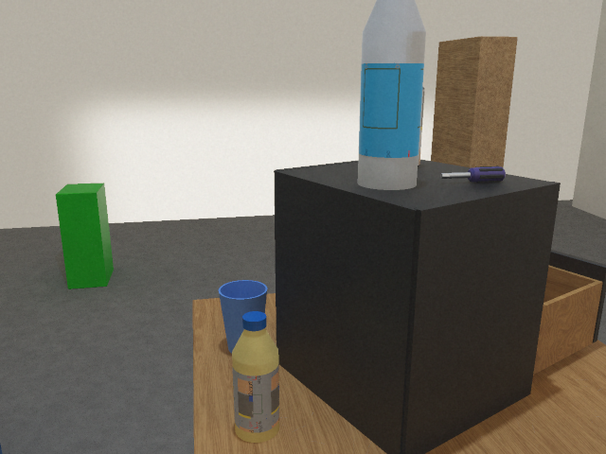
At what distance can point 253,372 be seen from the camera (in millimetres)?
645

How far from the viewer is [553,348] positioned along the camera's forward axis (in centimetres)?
82.6

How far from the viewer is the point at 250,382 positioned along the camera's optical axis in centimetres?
65.0

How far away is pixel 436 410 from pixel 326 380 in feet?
0.541

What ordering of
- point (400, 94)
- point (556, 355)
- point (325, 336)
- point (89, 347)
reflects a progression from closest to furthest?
point (400, 94) < point (325, 336) < point (556, 355) < point (89, 347)

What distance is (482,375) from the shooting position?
0.689 metres

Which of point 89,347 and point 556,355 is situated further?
point 89,347

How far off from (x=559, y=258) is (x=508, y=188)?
354mm

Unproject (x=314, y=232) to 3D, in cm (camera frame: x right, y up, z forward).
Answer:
(1.6, -0.7, 71.0)

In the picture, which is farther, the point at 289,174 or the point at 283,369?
the point at 283,369

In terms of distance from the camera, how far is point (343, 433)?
692 millimetres

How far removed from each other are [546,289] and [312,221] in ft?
1.665

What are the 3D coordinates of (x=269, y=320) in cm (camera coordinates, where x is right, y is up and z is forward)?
(-6.5, -18.1, 101.2)

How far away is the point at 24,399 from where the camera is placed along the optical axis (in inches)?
88.38

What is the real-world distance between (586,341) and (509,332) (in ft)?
0.923

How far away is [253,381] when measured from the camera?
649 millimetres

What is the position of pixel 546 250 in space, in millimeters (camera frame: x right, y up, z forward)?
(331, -32, 708)

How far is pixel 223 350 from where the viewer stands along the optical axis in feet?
2.954

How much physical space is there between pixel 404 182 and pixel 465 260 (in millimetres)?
120

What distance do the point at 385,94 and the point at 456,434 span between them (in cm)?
44.9

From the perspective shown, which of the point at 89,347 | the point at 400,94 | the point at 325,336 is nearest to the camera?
the point at 400,94

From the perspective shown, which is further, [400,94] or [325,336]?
[325,336]

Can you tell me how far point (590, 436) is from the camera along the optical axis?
687 millimetres
